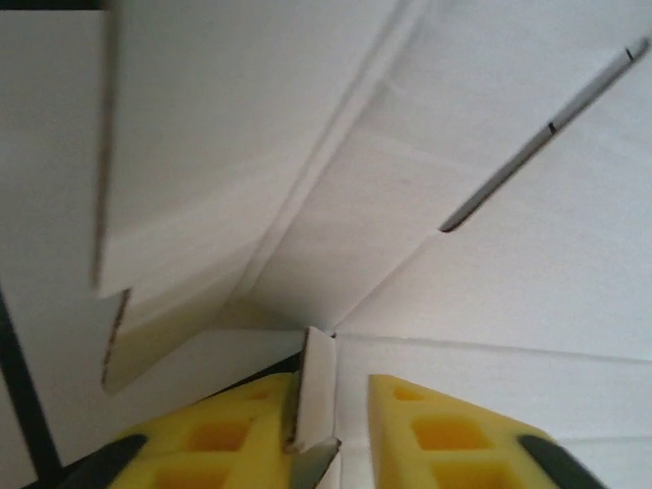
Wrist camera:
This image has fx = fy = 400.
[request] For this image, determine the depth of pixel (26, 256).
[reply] 8.1 cm
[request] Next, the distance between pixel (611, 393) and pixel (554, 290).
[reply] 4.7 cm
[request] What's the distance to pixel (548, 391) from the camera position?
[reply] 13.9 cm
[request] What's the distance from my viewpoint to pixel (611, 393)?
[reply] 15.4 cm
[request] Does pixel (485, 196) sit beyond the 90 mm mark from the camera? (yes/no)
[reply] yes
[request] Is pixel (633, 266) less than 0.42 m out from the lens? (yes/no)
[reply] yes
